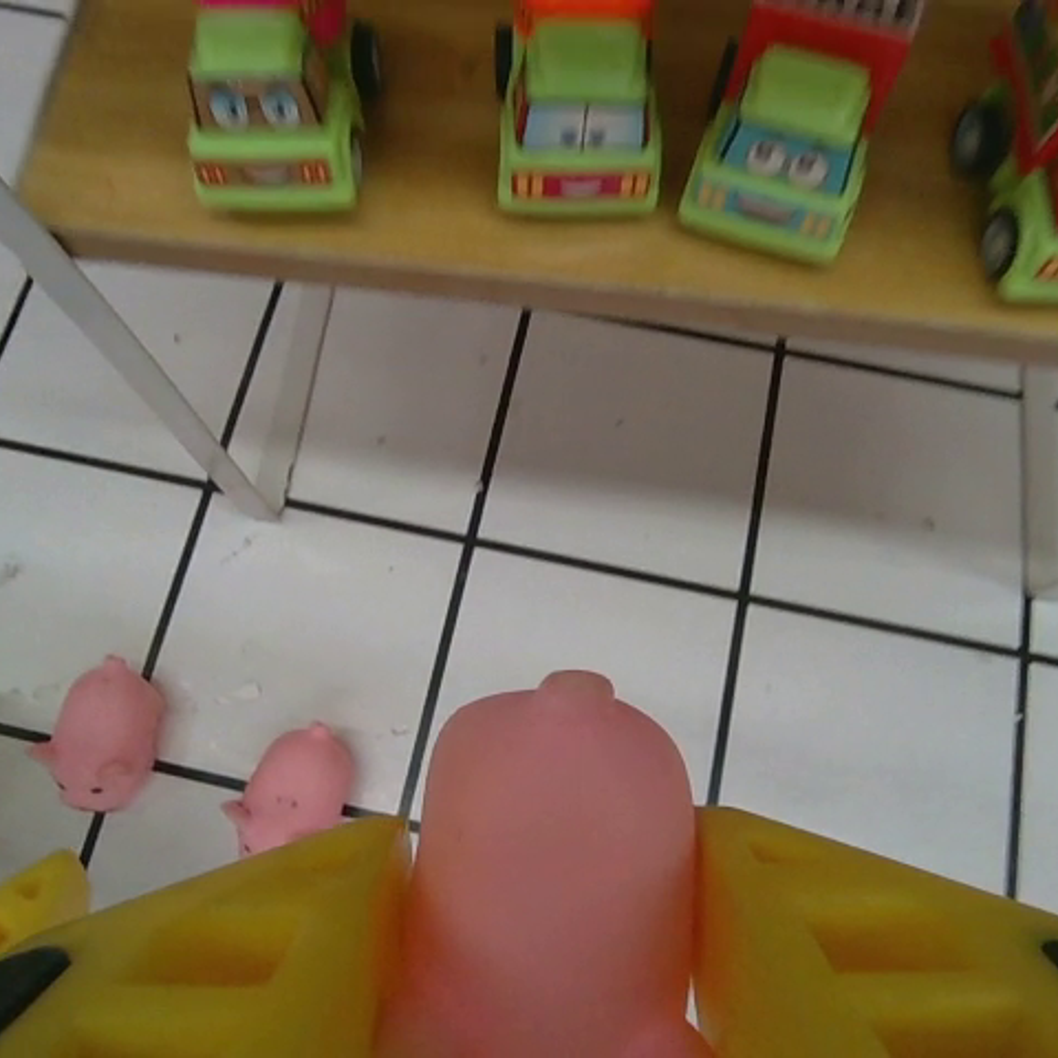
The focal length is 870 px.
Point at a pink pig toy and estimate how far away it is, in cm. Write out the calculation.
Location: (98, 754)
Edge pixels: (64, 802), (144, 679)
Span in the image = sqrt((144 - 64)**2 + (802 - 679)**2) = 147 px
Physical span ~ 4.5 cm
Distance = focal length * physical span / span in the image = 870 * 4.5 / 147 = 26.6 cm
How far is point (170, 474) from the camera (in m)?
0.325
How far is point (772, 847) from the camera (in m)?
0.079
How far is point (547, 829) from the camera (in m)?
0.079
